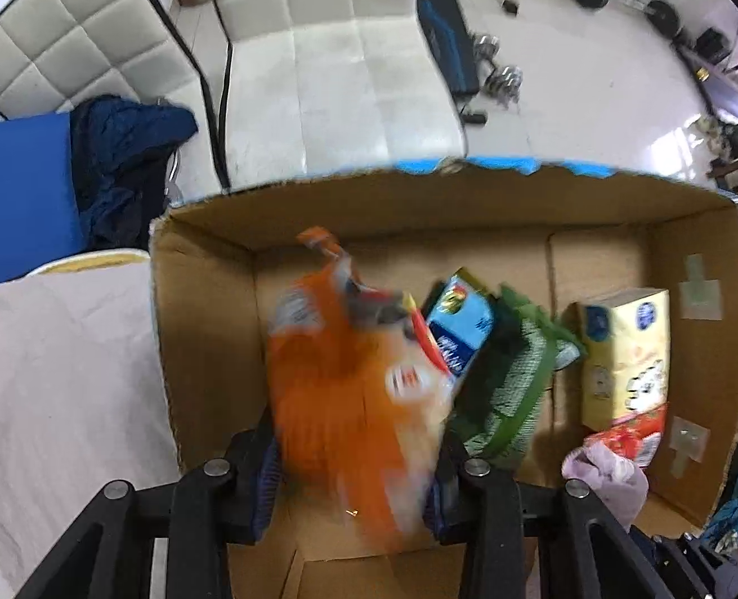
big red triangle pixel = not visible
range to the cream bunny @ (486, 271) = cream bunny not visible
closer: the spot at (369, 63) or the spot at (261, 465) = the spot at (261, 465)
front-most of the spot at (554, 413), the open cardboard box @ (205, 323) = the open cardboard box @ (205, 323)
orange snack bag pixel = (340, 390)
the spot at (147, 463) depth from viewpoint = 18.9cm
